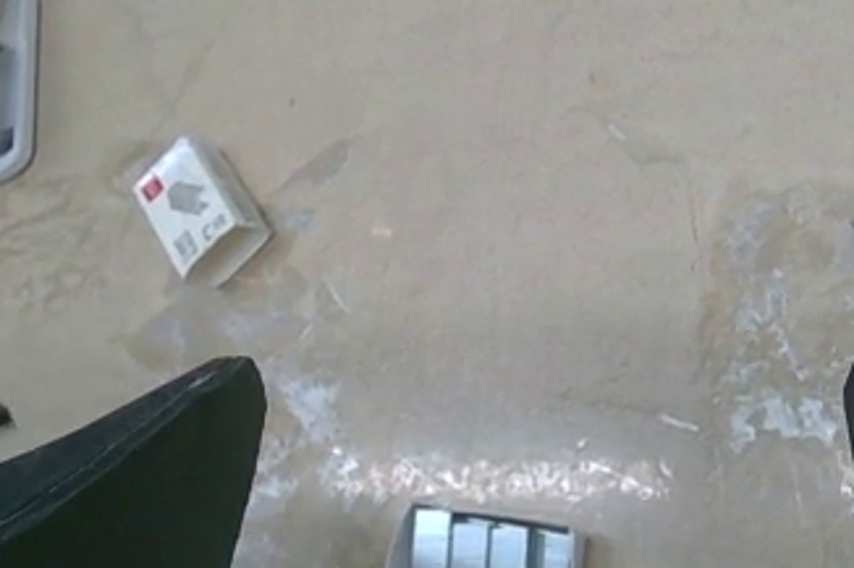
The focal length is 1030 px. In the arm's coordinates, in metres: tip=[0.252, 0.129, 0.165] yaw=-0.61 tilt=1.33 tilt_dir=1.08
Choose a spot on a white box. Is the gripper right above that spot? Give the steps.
White box: at (197, 202)
Spot straight below the gripper: (793, 536)
Offset right in the picture ≈ -0.204 m
Offset up in the picture ≈ 0.130 m
Picture right, in the arm's axes = (cos(yaw), sin(yaw)) = (cos(-0.61), sin(-0.61)) = (0.820, -0.573)
Picture up, in the arm's axes = (-sin(yaw), cos(yaw)) = (0.573, 0.820)
Move = offset right * picture right + offset up * picture up = -0.204 * (0.820, -0.573) + 0.130 * (0.573, 0.820) = (-0.093, 0.223) m
Goal = tip + move = (0.252, 0.129) + (-0.093, 0.223) = (0.159, 0.352) m
Length of the move = sqrt((-0.093)^2 + 0.223^2) = 0.242 m
Lined up (within 0.02 m)? 0.242 >= 0.02, so no
